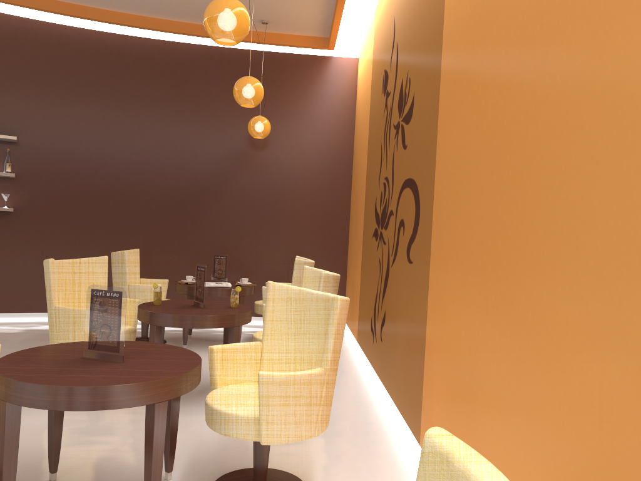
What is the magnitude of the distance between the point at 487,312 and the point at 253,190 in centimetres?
578

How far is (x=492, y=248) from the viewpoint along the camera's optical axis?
2.24m

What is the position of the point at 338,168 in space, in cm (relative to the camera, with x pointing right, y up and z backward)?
(26, 101, -781)

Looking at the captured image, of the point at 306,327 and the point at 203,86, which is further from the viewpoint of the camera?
the point at 203,86

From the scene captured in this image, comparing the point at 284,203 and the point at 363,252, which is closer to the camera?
the point at 363,252

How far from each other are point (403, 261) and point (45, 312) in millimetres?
5244

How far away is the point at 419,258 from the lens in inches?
137

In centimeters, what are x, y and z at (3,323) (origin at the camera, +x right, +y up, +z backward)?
(-388, -101, -679)

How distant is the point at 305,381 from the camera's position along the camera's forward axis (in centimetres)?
250

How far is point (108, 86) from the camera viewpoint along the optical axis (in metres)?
7.31

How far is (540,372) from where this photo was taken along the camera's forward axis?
5.79 ft

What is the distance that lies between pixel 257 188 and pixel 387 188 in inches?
127

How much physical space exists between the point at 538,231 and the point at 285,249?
6064 millimetres

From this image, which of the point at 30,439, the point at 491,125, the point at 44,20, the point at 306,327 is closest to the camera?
the point at 491,125

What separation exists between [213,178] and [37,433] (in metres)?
4.74

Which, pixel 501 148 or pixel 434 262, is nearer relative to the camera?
pixel 501 148

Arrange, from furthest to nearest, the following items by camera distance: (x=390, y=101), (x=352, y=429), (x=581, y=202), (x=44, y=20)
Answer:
(x=44, y=20) → (x=390, y=101) → (x=352, y=429) → (x=581, y=202)

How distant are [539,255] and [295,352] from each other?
1626 millimetres

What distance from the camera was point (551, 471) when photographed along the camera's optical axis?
5.45ft

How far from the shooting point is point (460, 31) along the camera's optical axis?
9.40 ft

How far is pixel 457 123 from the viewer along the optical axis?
2820 millimetres

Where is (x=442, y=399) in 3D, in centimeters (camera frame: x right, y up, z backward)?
(62, -81, -283)

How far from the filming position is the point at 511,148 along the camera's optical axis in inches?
82.6
